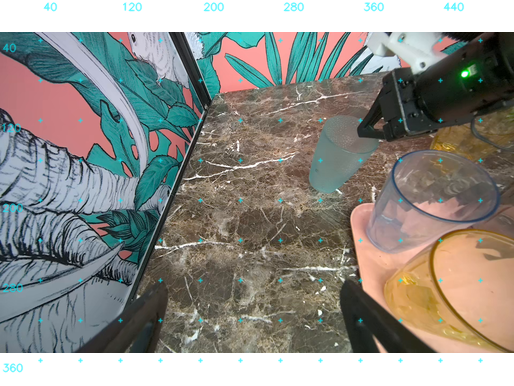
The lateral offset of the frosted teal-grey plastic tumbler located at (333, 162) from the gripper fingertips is 13 cm to the right.
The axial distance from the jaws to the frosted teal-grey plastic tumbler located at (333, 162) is 20 cm.
